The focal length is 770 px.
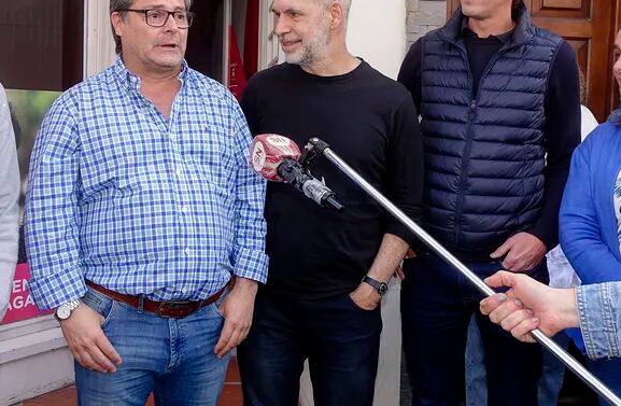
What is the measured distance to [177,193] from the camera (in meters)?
2.37

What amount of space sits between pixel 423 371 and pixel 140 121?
1.39m

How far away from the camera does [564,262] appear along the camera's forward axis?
3.07 m

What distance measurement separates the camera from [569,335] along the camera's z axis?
9.68 feet

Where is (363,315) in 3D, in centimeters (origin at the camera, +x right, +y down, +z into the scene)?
(18, 38, 270)

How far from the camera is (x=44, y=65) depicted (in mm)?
4696

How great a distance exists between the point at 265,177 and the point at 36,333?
108 inches

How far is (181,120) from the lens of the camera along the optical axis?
2459mm

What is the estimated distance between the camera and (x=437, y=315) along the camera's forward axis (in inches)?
113

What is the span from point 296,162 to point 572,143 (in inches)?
47.8

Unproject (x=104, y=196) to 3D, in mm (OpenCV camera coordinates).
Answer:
(-633, -20, 2362)

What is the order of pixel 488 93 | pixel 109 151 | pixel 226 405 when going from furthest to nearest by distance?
pixel 226 405
pixel 488 93
pixel 109 151

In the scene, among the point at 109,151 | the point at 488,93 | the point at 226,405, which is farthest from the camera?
the point at 226,405

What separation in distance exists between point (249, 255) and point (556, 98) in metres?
1.27

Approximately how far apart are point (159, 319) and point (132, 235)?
0.92 feet

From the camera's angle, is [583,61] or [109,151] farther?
[583,61]

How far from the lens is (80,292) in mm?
2316

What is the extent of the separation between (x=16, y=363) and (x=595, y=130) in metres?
3.28

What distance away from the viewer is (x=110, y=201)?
2354 mm

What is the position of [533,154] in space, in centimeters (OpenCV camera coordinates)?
(81, -18, 285)

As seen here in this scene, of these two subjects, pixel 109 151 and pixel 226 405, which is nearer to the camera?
pixel 109 151

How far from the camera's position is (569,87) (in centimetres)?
286
